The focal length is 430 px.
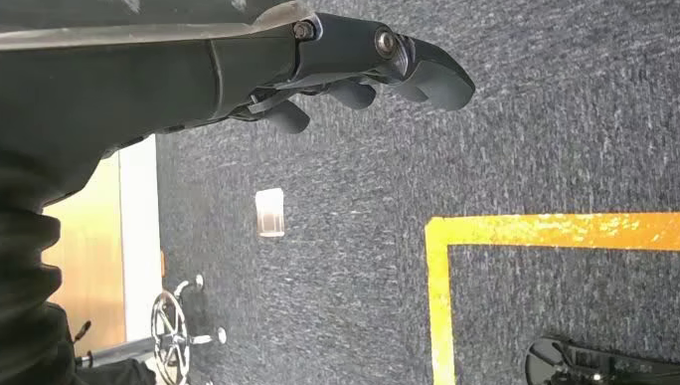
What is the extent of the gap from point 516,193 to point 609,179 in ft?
0.399

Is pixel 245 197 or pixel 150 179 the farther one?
pixel 150 179

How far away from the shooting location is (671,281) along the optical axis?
497mm

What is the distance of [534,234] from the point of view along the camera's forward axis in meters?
0.607

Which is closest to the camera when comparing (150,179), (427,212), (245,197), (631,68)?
(631,68)

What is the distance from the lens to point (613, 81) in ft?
1.763

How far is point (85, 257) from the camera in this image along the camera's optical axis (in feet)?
5.231

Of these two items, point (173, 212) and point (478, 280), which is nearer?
point (478, 280)

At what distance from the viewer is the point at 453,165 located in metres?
0.695

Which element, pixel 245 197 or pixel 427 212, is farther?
pixel 245 197

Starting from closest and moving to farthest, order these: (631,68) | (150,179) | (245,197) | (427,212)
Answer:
(631,68) < (427,212) < (245,197) < (150,179)

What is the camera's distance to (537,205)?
60.5 centimetres

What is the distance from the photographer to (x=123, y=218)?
5.273 feet

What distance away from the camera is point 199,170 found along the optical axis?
49.96 inches

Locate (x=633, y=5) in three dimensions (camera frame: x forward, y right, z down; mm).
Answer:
(523, 359, -229)

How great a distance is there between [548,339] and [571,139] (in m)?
0.275

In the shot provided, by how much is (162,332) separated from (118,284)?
1.128ft

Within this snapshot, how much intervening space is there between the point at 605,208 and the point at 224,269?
3.072 ft

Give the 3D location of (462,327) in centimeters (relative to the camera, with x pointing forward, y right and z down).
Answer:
(68.6, 19.7, 21.8)

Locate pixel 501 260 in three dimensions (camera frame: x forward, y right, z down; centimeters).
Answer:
(64.0, 24.2, 10.1)

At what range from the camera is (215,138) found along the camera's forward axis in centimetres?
120.1

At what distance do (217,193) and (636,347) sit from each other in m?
1.000

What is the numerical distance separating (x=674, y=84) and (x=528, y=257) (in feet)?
0.904
